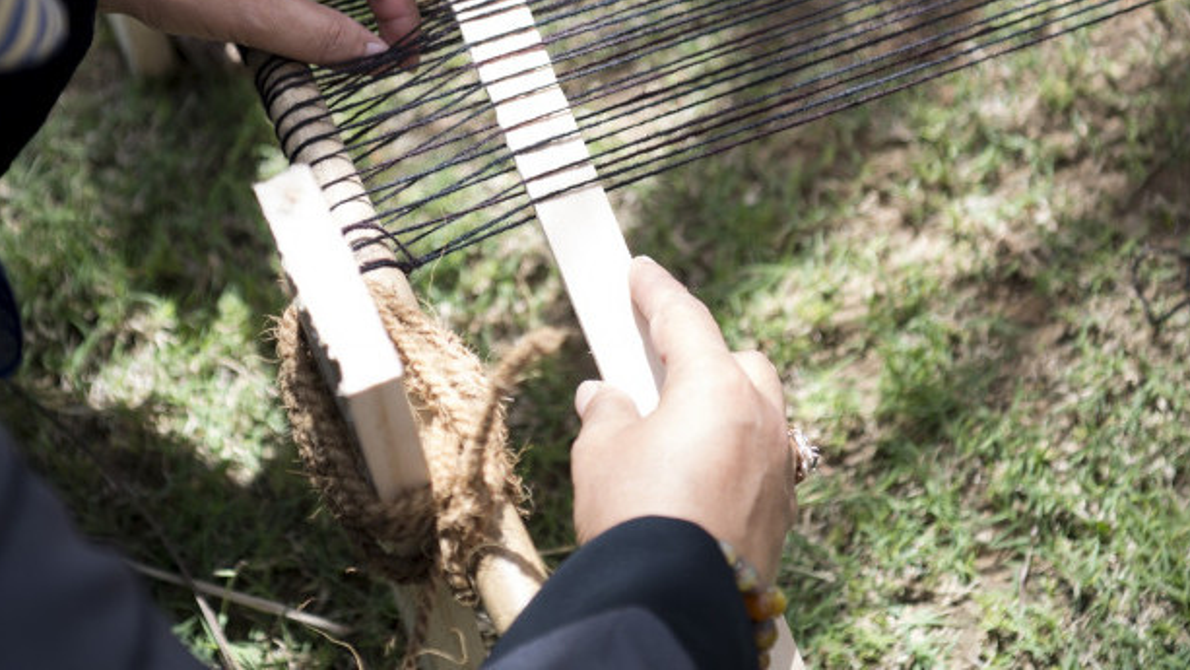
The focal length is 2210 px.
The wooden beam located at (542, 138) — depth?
1.116 m
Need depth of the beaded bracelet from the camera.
0.937 m
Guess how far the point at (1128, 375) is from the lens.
1.409 m
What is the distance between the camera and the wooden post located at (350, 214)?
1.067 m
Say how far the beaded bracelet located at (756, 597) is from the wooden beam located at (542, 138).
0.275 m
